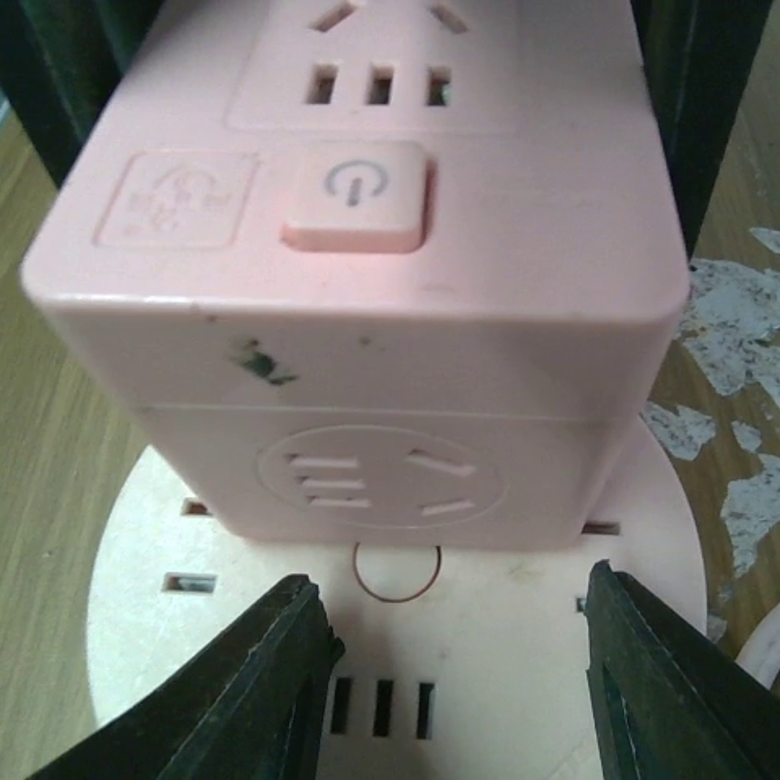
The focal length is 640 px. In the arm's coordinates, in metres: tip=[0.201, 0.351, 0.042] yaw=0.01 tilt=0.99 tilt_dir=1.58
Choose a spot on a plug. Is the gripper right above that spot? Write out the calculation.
Plug: pixel (359, 244)
Spot straight below the gripper: (457, 615)
Gap right in the picture ≈ -0.008 m
Gap up in the picture ≈ 0.019 m
Picture right, in the arm's axes = (cos(yaw), sin(yaw)) = (cos(0.01), sin(0.01)) = (1.000, 0.010)
Picture up, in the arm's axes = (-sin(yaw), cos(yaw)) = (-0.010, 1.000)
Move = gap right × picture right + gap up × picture up = -0.008 × (1.000, 0.010) + 0.019 × (-0.010, 1.000) = (-0.008, 0.019) m
Target = tip + move = (0.201, 0.351) + (-0.008, 0.019) = (0.193, 0.370) m
Distance to move = √((-0.008)² + 0.019²) = 0.021 m
Lined up (within 0.02 m)? 0.021 ≥ 0.02, so no
